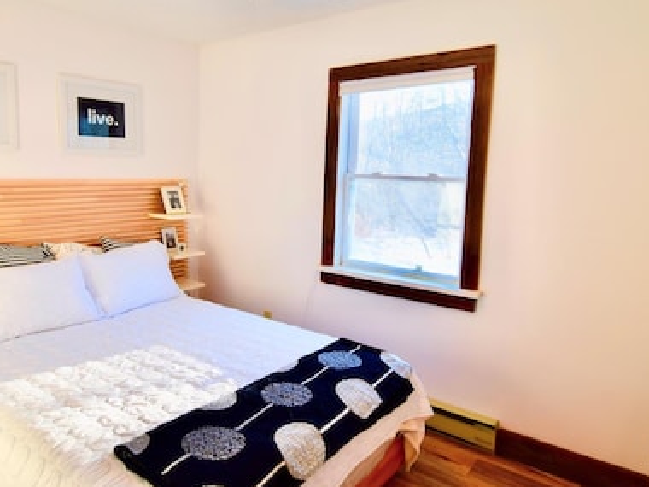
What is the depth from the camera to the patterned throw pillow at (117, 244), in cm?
316.8
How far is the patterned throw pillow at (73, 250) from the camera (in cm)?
290.5
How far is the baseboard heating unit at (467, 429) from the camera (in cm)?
259.0
